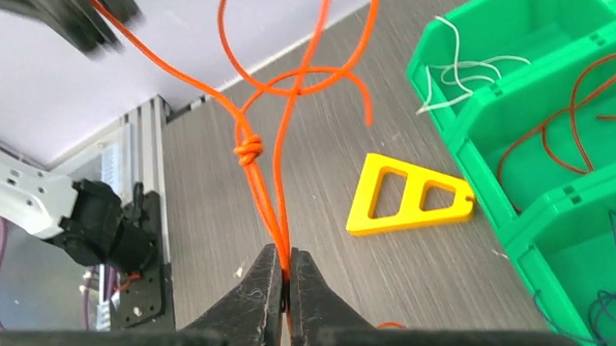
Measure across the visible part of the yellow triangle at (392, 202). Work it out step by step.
Physical size: about 11.0 cm
Opposite edges: (356, 191), (456, 222)
Size in the image = sqrt((456 - 356)^2 + (222 - 191)^2) = 105 px
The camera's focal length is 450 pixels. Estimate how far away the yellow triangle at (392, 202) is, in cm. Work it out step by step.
Depth = focal length * physical size / size in the image = 450 * 11.0 / 105 = 47.1 cm
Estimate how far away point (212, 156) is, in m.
0.659
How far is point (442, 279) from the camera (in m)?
0.428
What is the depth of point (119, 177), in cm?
73.8
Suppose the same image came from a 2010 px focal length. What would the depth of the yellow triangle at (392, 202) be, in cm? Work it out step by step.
Depth = focal length * physical size / size in the image = 2010 * 11.0 / 105 = 210.6 cm
